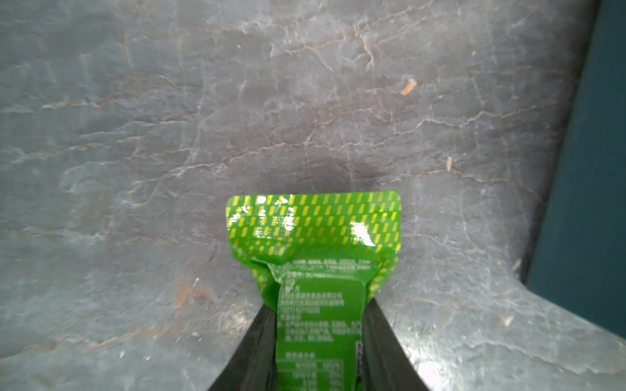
For this image, determine the depth of the spot at <128, 299>. [meters] Digits only.

0.10

For this image, determine the depth of the spot at <331, 103>. [meters] Digits only.

0.11

For this image, determine the depth of the bench at <135, 135>. [meters] Digits only.

0.11

For this image, determine the depth of the spot at <416, 257>. [meters] Digits only.

0.10

For this image, determine the depth of the spot at <223, 256>. [meters] Digits only.

0.10

For this image, determine the depth of the spot at <151, 222>. [meters] Digits only.

0.10

